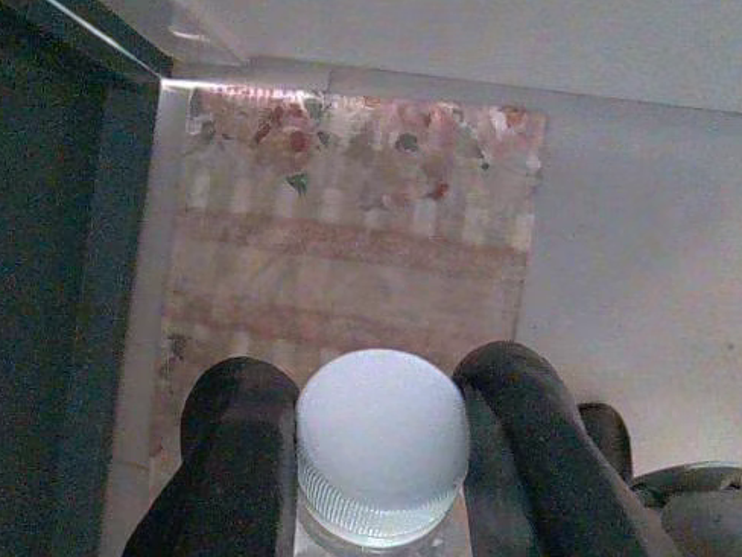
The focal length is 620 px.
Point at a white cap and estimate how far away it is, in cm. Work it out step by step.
Location: (383, 436)
Edges: (382, 350), (382, 547)
Span in the image = 547 - 350 = 197 px
Physical span ≈ 3.0 cm
Distance = focal length · physical span / span in the image = 620 · 3.0 / 197 = 9.4 cm
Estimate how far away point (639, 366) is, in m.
0.625
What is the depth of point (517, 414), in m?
0.079
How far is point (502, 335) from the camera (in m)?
0.655
